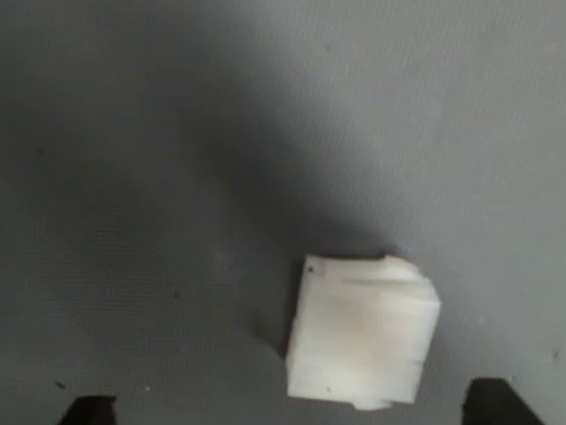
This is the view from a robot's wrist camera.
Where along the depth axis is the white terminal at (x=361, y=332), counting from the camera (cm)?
13.7 centimetres

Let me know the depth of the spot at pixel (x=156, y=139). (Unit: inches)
5.2 inches

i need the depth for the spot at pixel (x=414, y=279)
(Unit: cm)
13.6 centimetres

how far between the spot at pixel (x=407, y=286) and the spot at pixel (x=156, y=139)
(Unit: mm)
52 millimetres

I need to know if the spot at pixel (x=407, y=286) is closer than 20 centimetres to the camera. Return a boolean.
true

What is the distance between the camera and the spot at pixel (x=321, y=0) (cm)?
12.5 centimetres

